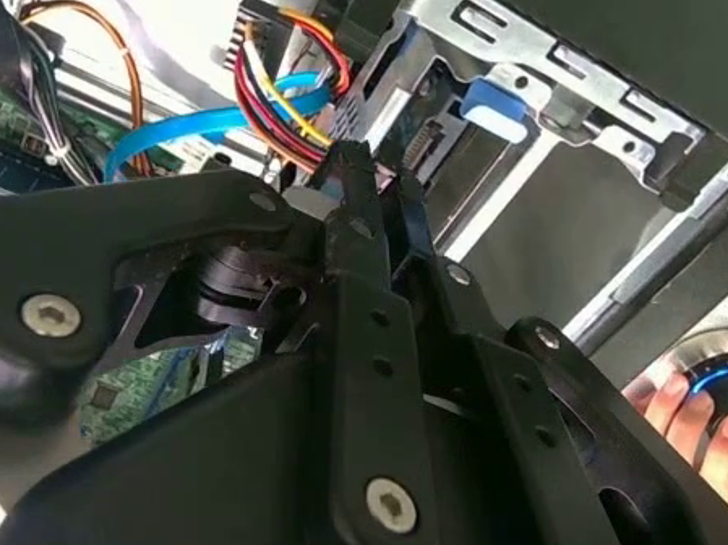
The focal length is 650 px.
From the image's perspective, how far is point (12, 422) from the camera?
0.065m

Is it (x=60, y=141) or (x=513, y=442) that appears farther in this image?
(x=60, y=141)

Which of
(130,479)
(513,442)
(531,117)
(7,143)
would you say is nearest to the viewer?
(130,479)

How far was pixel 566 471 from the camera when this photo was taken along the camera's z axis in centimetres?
8.3

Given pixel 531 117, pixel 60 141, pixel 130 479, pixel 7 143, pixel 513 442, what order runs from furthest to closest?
pixel 7 143, pixel 60 141, pixel 531 117, pixel 513 442, pixel 130 479

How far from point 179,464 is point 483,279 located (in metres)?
0.238

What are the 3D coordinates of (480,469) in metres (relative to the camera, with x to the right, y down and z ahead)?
(0.015, 0.025, 0.086)

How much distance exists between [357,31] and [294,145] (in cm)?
7.3

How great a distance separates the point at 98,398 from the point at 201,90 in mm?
221

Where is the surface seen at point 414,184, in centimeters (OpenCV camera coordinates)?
(1.2, -2.1, 15.4)

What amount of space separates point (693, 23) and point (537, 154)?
4.9 cm

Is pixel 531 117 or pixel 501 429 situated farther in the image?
pixel 531 117

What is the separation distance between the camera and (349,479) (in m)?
0.065

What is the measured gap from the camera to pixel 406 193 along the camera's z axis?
0.149 m

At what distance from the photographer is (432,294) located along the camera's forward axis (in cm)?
12.2

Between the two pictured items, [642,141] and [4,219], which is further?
[642,141]

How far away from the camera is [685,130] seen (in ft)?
0.513

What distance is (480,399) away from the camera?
9.4 cm

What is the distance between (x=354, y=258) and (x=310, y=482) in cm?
4.8

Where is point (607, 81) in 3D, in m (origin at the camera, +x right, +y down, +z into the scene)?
(0.055, -0.043, 0.146)

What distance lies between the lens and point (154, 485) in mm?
62

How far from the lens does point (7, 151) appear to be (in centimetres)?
30.0

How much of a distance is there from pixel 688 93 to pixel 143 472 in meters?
0.139
